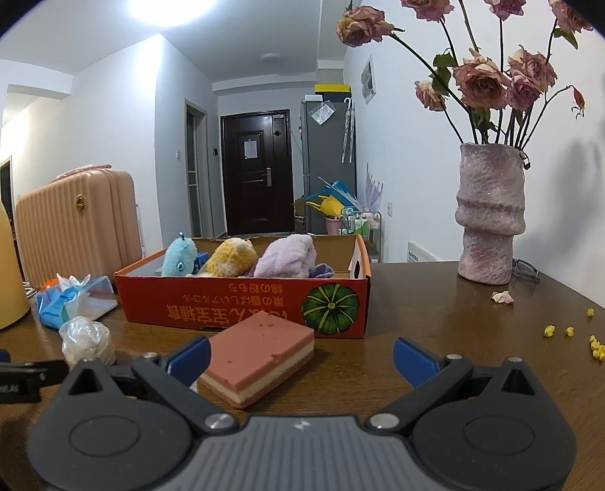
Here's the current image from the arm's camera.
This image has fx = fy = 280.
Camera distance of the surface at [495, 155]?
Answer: 33.9 centimetres
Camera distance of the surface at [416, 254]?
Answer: 130.6 centimetres
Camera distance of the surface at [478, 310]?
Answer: 33.3 centimetres
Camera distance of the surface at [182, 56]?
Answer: 248.8 centimetres
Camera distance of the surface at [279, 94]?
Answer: 397.5 centimetres
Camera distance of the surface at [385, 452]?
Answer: 4.6 centimetres
